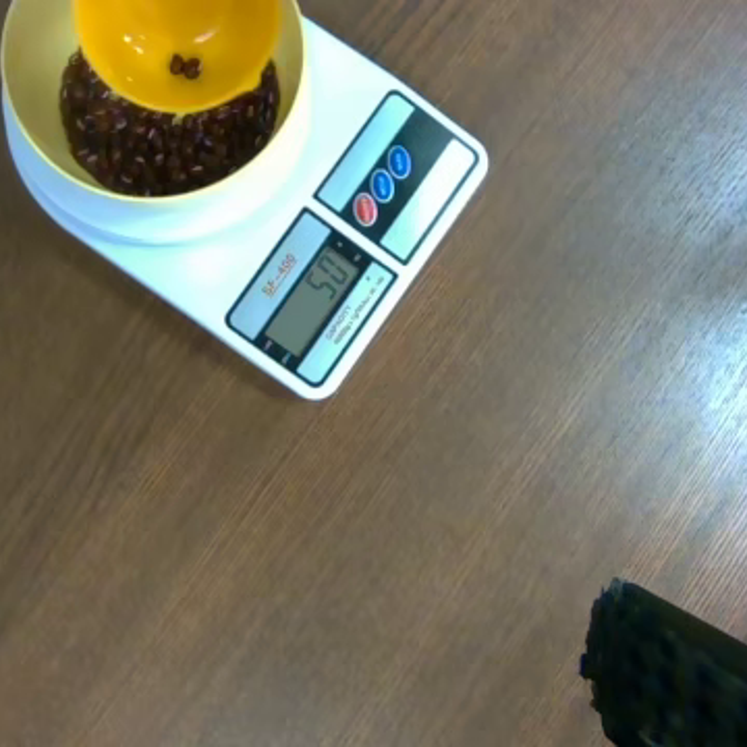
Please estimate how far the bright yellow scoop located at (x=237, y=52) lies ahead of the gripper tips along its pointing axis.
174 millimetres.
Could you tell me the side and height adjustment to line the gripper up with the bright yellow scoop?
Left by 16 millimetres / up by 70 millimetres.
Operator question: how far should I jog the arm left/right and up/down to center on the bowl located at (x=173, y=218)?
Left by 49 millimetres / up by 5 millimetres.
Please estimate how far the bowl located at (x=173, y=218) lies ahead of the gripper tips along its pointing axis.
217 millimetres.
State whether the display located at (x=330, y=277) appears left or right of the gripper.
Right.
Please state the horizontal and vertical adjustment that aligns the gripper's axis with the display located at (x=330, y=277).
Right by 21 millimetres / down by 27 millimetres.
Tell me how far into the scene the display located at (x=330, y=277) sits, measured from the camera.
320 millimetres.
